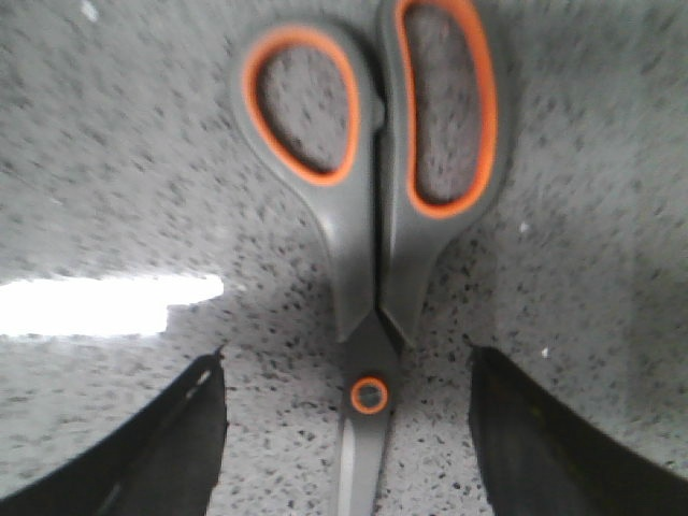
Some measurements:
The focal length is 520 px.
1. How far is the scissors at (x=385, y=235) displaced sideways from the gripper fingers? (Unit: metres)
right 0.010 metres
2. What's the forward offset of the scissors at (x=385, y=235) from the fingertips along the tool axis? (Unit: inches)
1.6 inches
